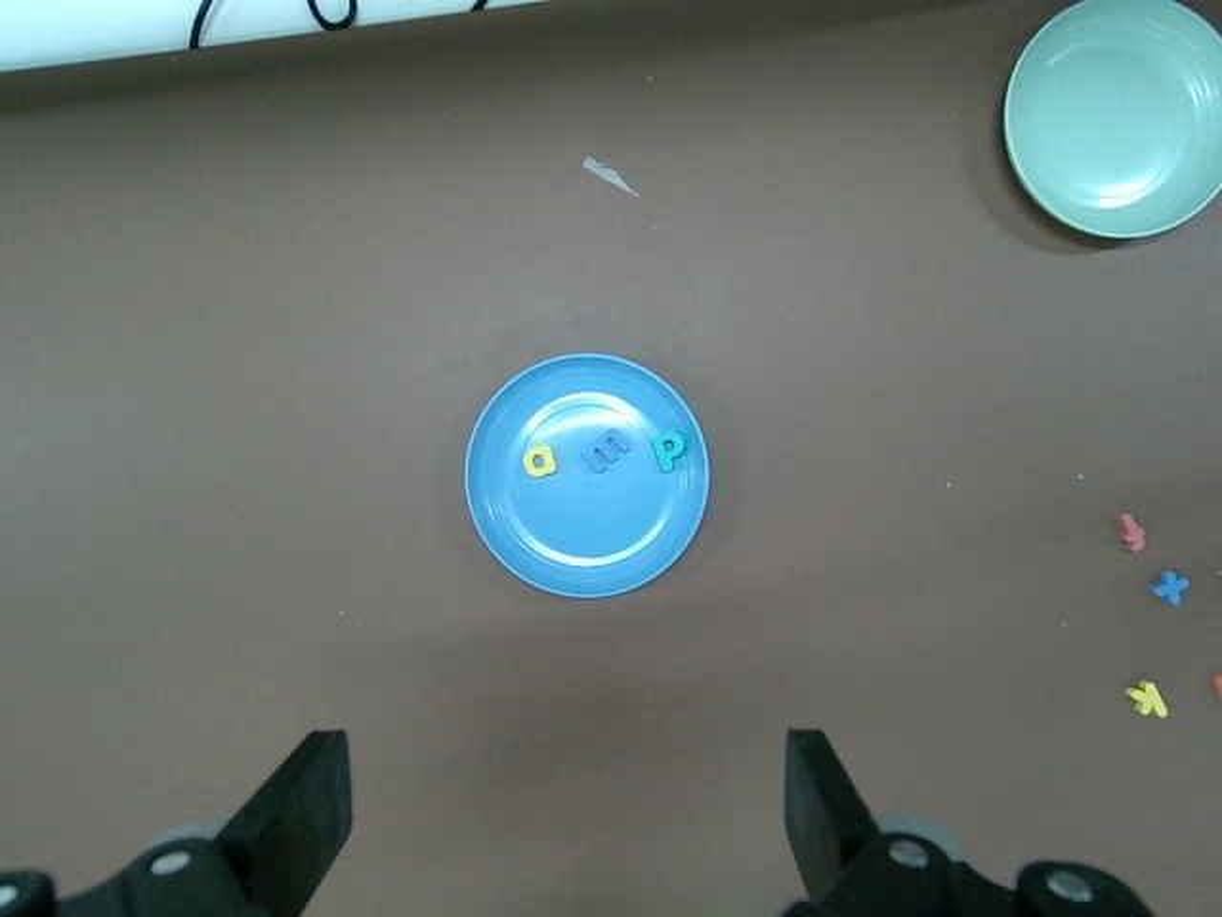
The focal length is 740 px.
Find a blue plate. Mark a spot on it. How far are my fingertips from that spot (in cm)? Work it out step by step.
Where the fingertips would meet: at (570, 746), depth ≈ 16.4 cm
Blue plate: at (587, 457), depth ≈ 61.4 cm
Ahead = object depth − fingertip depth = 61.4 − 16.4 = 45.0 cm
Right of the fingertips ≈ -1.4 cm
Down from the fingertips ≈ -7.0 cm
Distance = √(ahead² + right² + down²) = √(45.0² + (-1.4)² + (-7.0)²) = 45.6 cm
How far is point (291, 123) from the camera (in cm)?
60.9
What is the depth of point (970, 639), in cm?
63.3
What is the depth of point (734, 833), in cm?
63.1
